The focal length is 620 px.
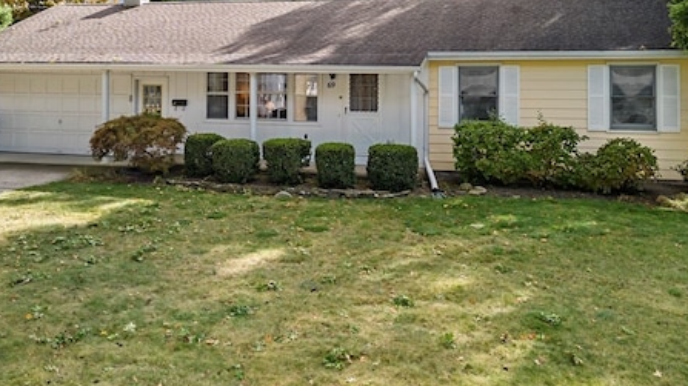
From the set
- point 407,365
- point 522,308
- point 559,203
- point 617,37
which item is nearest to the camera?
point 407,365

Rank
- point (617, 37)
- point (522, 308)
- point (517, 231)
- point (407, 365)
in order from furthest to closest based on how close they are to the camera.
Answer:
point (617, 37) → point (517, 231) → point (522, 308) → point (407, 365)

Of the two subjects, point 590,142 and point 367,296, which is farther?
point 590,142

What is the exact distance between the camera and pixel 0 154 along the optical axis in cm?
1422

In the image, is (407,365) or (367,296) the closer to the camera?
(407,365)

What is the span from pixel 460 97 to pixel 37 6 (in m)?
15.6

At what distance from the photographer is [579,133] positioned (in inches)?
474

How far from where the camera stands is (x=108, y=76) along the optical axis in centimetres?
1282

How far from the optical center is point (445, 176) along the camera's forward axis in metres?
12.1

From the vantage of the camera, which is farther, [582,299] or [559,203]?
[559,203]

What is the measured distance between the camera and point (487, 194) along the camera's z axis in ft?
34.4

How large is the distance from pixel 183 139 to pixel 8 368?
8799mm

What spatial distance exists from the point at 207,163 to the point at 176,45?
3865 millimetres

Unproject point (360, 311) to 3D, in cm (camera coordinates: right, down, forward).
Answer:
(14, 98, 516)

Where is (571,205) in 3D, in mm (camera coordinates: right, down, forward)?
(3458, 182, 9654)

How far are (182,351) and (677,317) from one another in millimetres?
3925

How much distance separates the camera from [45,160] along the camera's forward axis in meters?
13.5

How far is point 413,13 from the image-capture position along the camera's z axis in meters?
14.7

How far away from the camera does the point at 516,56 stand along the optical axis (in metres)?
11.9

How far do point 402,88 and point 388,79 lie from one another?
1.14ft

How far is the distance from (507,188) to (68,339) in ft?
26.8

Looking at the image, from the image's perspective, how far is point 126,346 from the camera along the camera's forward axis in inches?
171

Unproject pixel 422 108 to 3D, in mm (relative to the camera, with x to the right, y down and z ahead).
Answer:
(1596, -1736, 12751)
